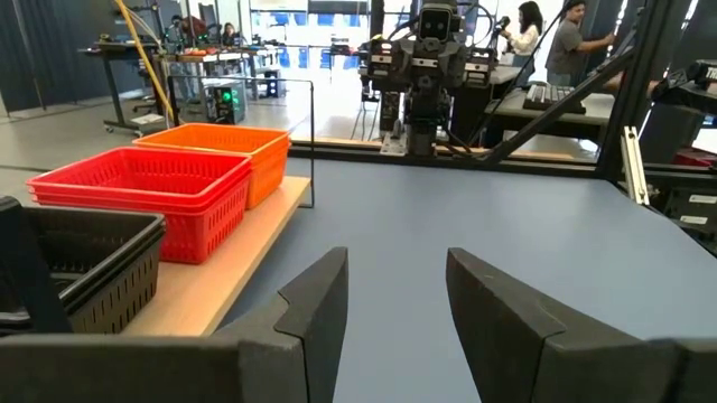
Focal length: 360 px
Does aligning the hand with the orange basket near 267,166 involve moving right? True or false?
False
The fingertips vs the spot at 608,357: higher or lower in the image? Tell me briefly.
The fingertips are higher in the image.
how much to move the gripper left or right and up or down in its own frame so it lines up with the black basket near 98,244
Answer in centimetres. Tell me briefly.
It's 21.1 centimetres left and 6.6 centimetres down.
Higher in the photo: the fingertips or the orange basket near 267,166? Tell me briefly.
In the photo, the orange basket near 267,166 appears higher than the fingertips.
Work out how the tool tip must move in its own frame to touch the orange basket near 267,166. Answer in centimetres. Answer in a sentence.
The gripper should go 12.3 centimetres left, 4.8 centimetres down and 32.4 centimetres forward.
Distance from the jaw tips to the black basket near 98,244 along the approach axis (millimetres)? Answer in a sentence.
Ignoring sideways offset, the black basket near 98,244 is ahead of the fingertips along the approach axis by 149 millimetres.
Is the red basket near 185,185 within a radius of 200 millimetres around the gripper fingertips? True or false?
False
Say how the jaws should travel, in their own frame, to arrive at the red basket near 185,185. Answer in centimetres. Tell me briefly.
It's 20.5 centimetres left, 6.0 centimetres down and 28.5 centimetres forward.
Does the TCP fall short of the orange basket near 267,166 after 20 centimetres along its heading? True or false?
True
